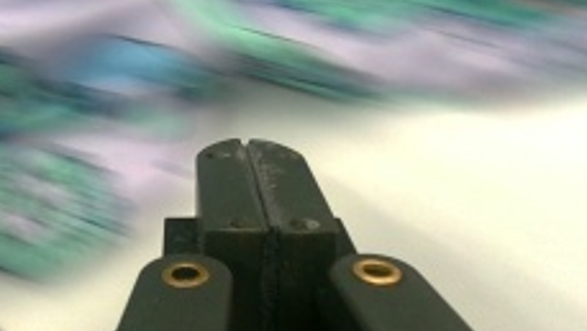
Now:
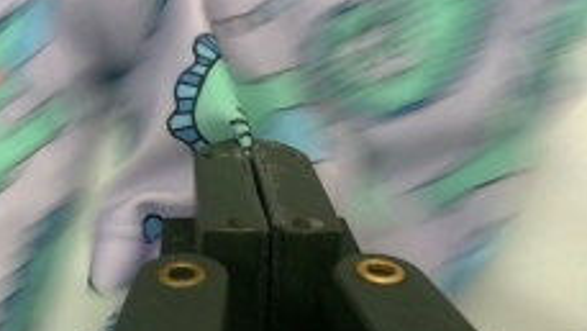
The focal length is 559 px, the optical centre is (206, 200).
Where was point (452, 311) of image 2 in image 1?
on the gripper
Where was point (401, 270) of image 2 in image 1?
on the gripper
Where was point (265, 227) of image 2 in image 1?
on the gripper
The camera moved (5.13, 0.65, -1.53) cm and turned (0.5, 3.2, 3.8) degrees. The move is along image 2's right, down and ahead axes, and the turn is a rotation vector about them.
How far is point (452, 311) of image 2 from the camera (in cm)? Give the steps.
In image 1: it moves with the camera, so can't triangulate
Estimated depth ≈ 6.6 cm
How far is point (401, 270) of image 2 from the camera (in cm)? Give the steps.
In image 1: it moves with the camera, so can't triangulate
Estimated depth ≈ 7.4 cm
